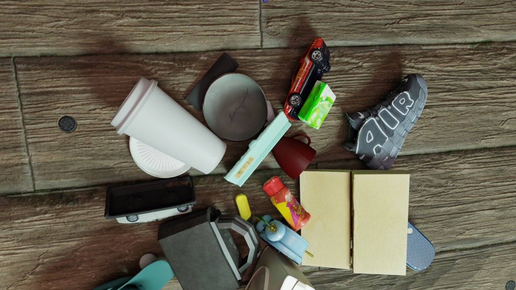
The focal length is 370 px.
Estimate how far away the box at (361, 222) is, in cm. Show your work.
Edge pixels: (301, 229), (407, 229)
Real size parallel to the image plane: about 25.6 cm
Size in pixels = 407 - 301 = 106 px
Distance from the camera = focal length * real size / size in pixels = 370 * 25.6 / 106 = 89.4 cm
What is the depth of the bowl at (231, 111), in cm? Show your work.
Edge pixels: (234, 72), (234, 141)
Real size parallel to the image plane: about 15.3 cm
Size in pixels = 141 - 72 = 69 px
Distance from the camera = focal length * real size / size in pixels = 370 * 15.3 / 69 = 82.0 cm
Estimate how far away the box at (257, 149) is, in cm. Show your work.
Edge pixels: (285, 115), (229, 182)
Real size parallel to the image plane: about 19.4 cm
Size in pixels = sqrt((285 - 229)^2 + (182 - 115)^2) = 87 px
Distance from the camera = focal length * real size / size in pixels = 370 * 19.4 / 87 = 82.5 cm
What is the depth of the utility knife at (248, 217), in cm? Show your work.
Edge pixels: (239, 193), (257, 256)
Real size parallel to the image plane: about 16.0 cm
Size in pixels = sqrt((257 - 239)^2 + (256 - 193)^2) = 66 px
Distance from the camera = focal length * real size / size in pixels = 370 * 16.0 / 66 = 89.7 cm
